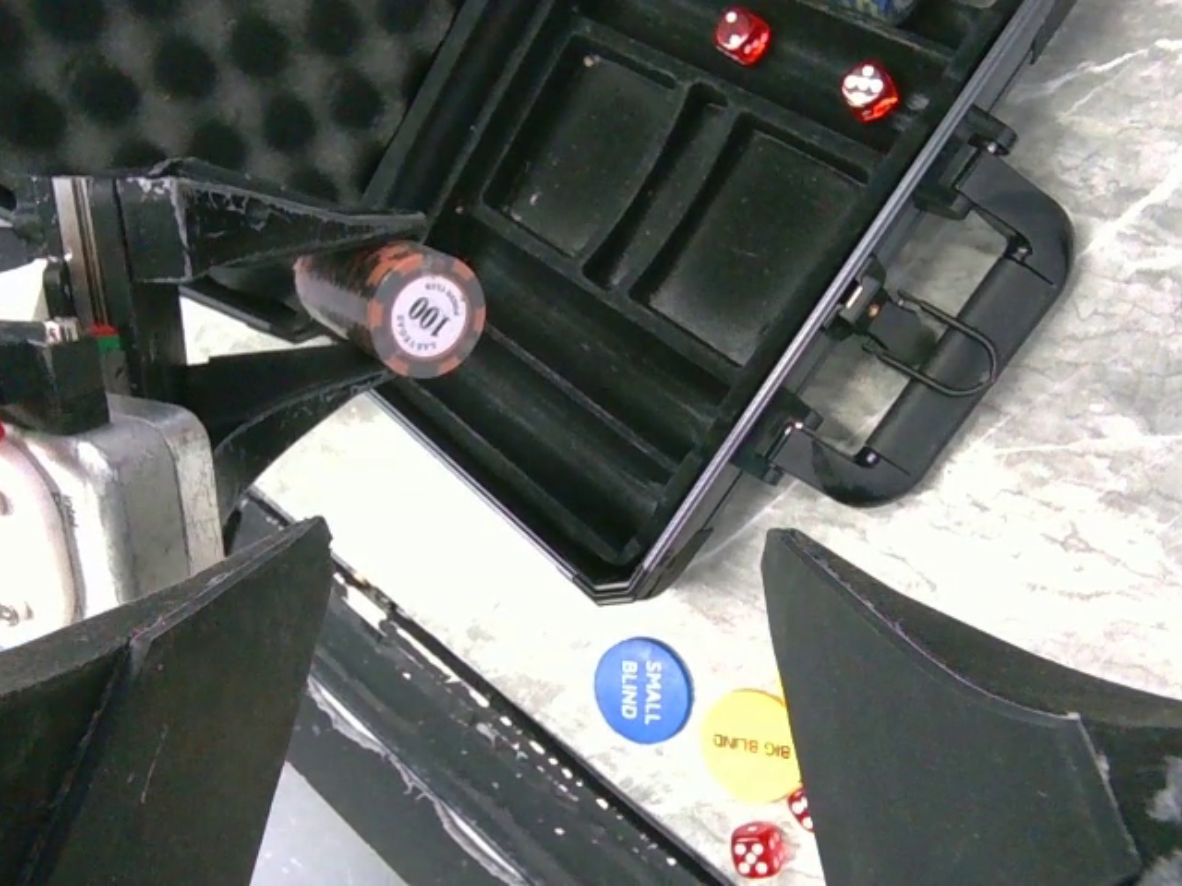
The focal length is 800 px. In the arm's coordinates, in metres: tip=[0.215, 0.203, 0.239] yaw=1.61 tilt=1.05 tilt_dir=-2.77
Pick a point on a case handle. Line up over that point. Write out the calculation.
Case handle: at (867, 478)
Going straight down, the gripper lands at: (821, 523)
Error right in the picture ≈ 0.023 m
Error up in the picture ≈ 0.018 m
Picture right, in the arm's axes = (cos(yaw), sin(yaw)) = (cos(1.61), sin(1.61)) = (-0.039, 0.999)
Picture up, in the arm's axes = (-sin(yaw), cos(yaw)) = (-0.999, -0.039)
Move = error right × picture right + error up × picture up = 0.023 × (-0.039, 0.999) + 0.018 × (-0.999, -0.039) = (-0.019, 0.022) m
Goal = tip + move = (0.215, 0.203) + (-0.019, 0.022) = (0.196, 0.225) m
Distance to move = √((-0.019)² + 0.022²) = 0.029 m
Already lined up (within 0.02 m)? 0.029 ≥ 0.02, so no
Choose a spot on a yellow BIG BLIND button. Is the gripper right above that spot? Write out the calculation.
Yellow BIG BLIND button: at (747, 737)
Going straight down, the gripper lands at: (821, 523)
Error right in the picture ≈ -0.034 m
Error up in the picture ≈ -0.095 m
Picture right, in the arm's axes = (cos(yaw), sin(yaw)) = (cos(1.61), sin(1.61)) = (-0.039, 0.999)
Picture up, in the arm's axes = (-sin(yaw), cos(yaw)) = (-0.999, -0.039)
Move = error right × picture right + error up × picture up = -0.034 × (-0.039, 0.999) + (-0.095) × (-0.999, -0.039) = (0.096, -0.030) m
Goal = tip + move = (0.215, 0.203) + (0.096, -0.030) = (0.311, 0.173) m
Distance to move = √(0.096² + (-0.030)²) = 0.101 m
Lined up (within 0.02 m)? 0.101 ≥ 0.02, so no
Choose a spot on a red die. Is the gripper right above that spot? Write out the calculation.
Red die: at (758, 844)
Going straight down, the gripper lands at: (821, 523)
Error right in the picture ≈ -0.027 m
Error up in the picture ≈ -0.137 m
Picture right, in the arm's axes = (cos(yaw), sin(yaw)) = (cos(1.61), sin(1.61)) = (-0.039, 0.999)
Picture up, in the arm's axes = (-sin(yaw), cos(yaw)) = (-0.999, -0.039)
Move = error right × picture right + error up × picture up = -0.027 × (-0.039, 0.999) + (-0.137) × (-0.999, -0.039) = (0.138, -0.022) m
Goal = tip + move = (0.215, 0.203) + (0.138, -0.022) = (0.353, 0.181) m
Distance to move = √(0.138² + (-0.022)²) = 0.140 m
Lined up (within 0.02 m)? 0.140 ≥ 0.02, so no
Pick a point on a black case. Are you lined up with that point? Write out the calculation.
Black case: at (671, 203)
Going straight down, the gripper lands at: (821, 523)
Error right in the picture ≈ -0.063 m
Error up in the picture ≈ 0.151 m
Picture right, in the arm's axes = (cos(yaw), sin(yaw)) = (cos(1.61), sin(1.61)) = (-0.039, 0.999)
Picture up, in the arm's axes = (-sin(yaw), cos(yaw)) = (-0.999, -0.039)
Move = error right × picture right + error up × picture up = -0.063 × (-0.039, 0.999) + 0.151 × (-0.999, -0.039) = (-0.148, -0.069) m
Goal = tip + move = (0.215, 0.203) + (-0.148, -0.069) = (0.067, 0.134) m
Distance to move = √((-0.148)² + (-0.069)²) = 0.163 m
Lined up (within 0.02 m)? 0.163 ≥ 0.02, so no
